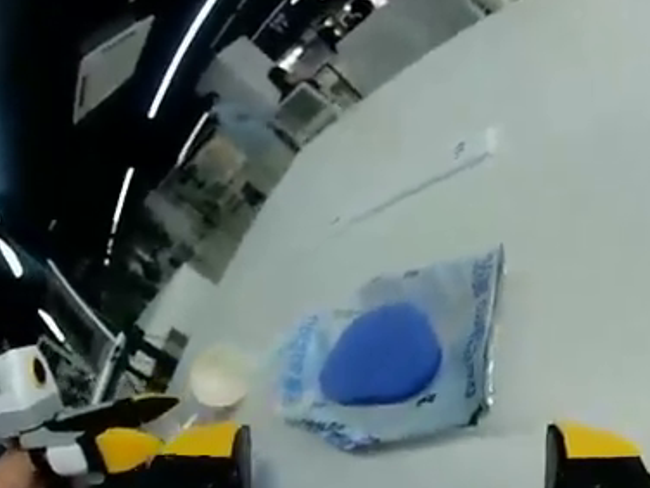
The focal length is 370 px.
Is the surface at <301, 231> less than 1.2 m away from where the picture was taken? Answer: Yep
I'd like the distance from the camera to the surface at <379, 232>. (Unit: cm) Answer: I'd estimate 38.4 cm.
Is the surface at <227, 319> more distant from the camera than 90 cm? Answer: Nope
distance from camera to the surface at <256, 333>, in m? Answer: I'd estimate 0.486 m.
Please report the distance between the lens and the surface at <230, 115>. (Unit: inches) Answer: 136.4 in, roughly.
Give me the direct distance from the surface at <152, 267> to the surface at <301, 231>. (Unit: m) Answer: That's roughly 5.527 m.
